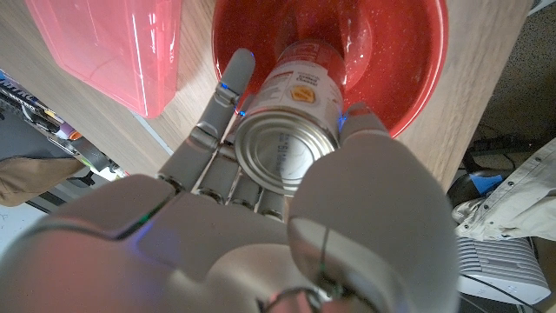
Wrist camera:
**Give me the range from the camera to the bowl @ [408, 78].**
I'd estimate 0.140m.

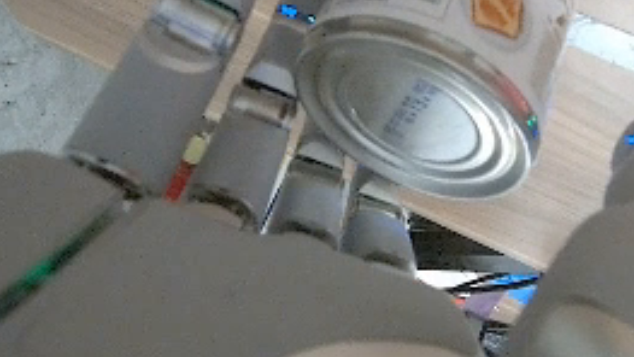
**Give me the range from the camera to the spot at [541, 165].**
I'd estimate 0.299m.

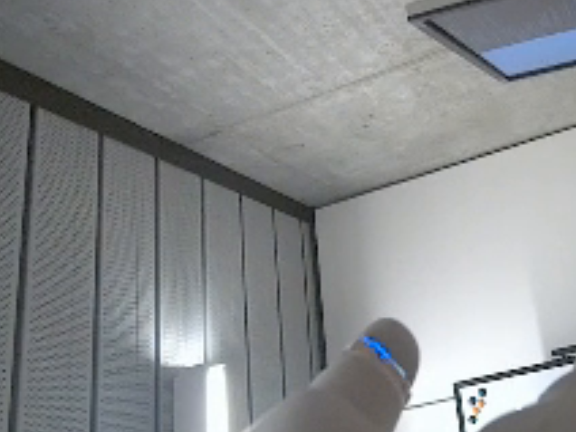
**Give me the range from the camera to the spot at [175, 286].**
I'd estimate 2.091m.

